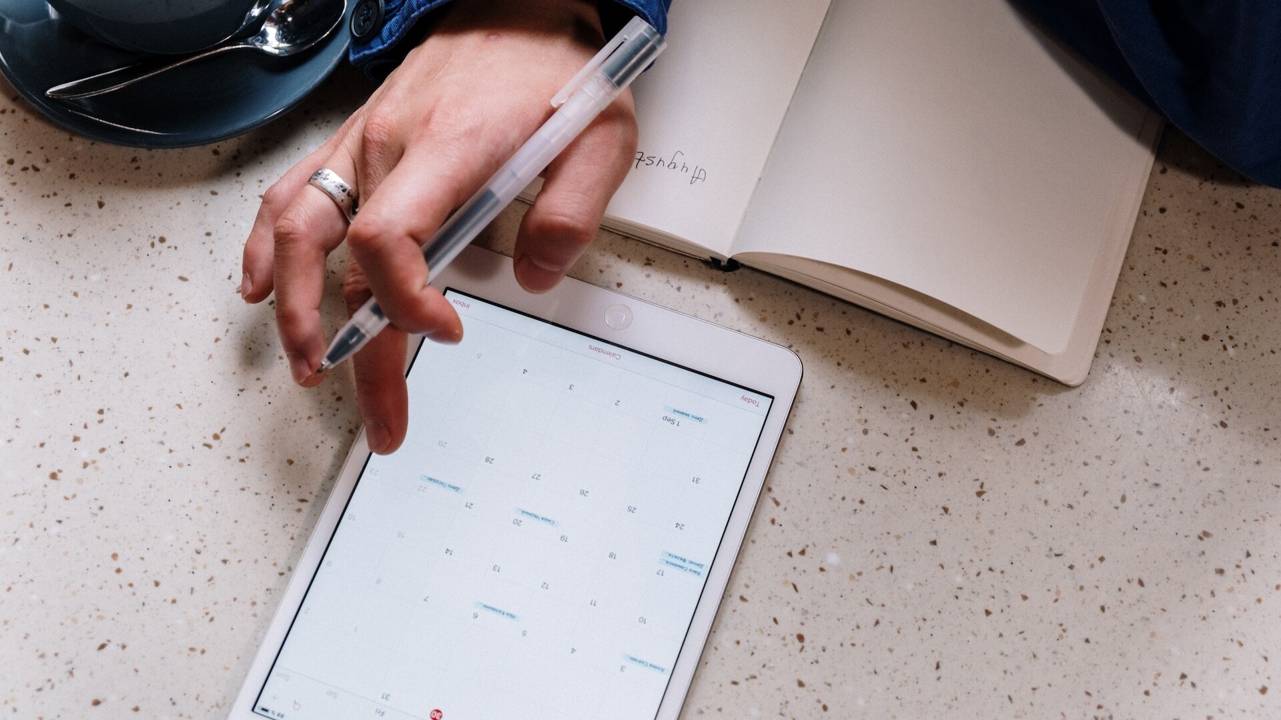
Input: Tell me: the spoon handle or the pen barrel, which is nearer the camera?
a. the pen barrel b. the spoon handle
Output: a.
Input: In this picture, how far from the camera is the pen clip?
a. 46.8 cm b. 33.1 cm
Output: b.
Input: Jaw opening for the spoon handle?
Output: 0.7 cm
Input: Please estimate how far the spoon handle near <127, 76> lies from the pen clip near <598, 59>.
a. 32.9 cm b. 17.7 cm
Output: b.
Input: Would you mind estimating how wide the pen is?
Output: 1.0 cm
